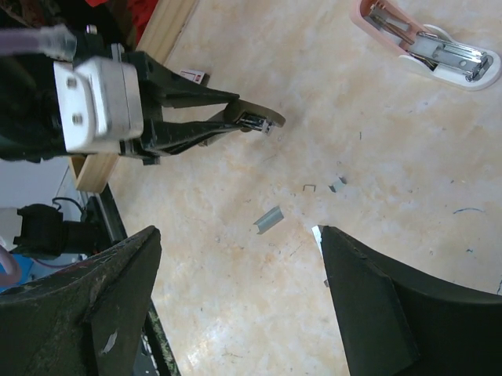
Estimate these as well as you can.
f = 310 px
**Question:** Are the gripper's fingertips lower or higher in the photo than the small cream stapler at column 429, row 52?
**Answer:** lower

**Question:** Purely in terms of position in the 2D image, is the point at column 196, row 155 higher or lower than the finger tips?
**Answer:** higher

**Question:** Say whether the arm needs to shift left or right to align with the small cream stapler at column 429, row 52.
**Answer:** right

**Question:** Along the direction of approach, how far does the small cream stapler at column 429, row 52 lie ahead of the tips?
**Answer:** 5.7 inches

